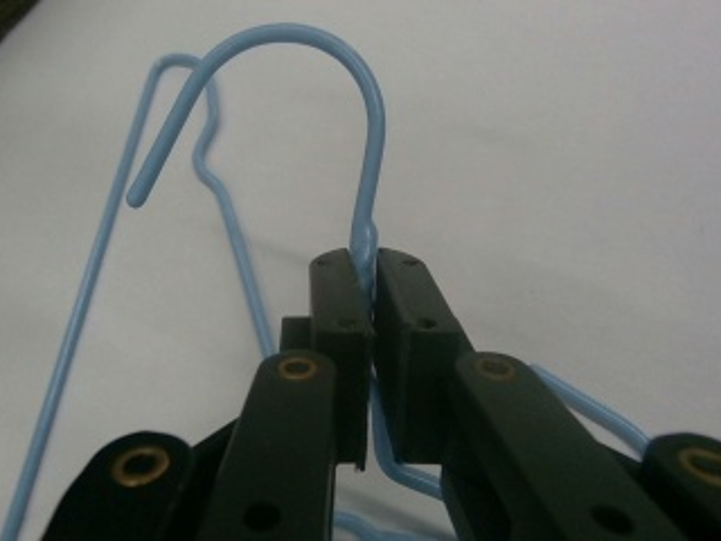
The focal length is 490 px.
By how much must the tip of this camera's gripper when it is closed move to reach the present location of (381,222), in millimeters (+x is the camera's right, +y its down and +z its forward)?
(9, -25, 73)

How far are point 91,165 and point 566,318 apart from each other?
0.672 feet

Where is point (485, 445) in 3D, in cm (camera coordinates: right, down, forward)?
(1.6, 2.2, 6.3)

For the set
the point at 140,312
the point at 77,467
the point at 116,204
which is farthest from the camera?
the point at 116,204

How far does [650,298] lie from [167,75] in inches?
8.79

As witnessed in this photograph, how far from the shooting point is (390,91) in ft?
0.69

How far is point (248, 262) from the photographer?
0.604 feet

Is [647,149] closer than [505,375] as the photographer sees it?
No

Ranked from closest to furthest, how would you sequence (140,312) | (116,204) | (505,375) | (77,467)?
1. (505,375)
2. (77,467)
3. (140,312)
4. (116,204)

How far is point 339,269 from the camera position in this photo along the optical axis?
0.340 feet

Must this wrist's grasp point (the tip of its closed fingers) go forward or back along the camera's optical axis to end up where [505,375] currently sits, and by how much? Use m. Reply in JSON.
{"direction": "back", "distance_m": 0.038}

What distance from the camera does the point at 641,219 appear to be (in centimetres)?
17.7

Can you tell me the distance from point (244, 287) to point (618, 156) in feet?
0.48

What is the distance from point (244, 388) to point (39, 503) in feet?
0.26

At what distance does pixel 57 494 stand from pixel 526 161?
0.671 ft

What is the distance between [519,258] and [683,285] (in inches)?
1.98

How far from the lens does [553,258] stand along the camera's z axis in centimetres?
17.4

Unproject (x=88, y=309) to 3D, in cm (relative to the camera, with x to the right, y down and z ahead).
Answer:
(-10.7, 1.6, 18.3)

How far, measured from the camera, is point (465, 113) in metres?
0.20

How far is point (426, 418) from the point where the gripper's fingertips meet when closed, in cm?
3.8

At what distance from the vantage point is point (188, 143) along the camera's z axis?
8.34 inches

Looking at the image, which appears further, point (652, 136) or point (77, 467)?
point (652, 136)

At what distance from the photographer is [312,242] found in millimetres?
185

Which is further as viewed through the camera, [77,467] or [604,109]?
[604,109]

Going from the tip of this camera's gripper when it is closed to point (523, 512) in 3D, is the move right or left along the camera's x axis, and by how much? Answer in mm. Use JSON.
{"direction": "right", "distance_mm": 19}

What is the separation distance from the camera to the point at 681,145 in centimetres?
18.7

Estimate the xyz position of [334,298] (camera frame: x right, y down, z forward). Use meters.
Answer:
(-0.005, 0.005, 0.090)
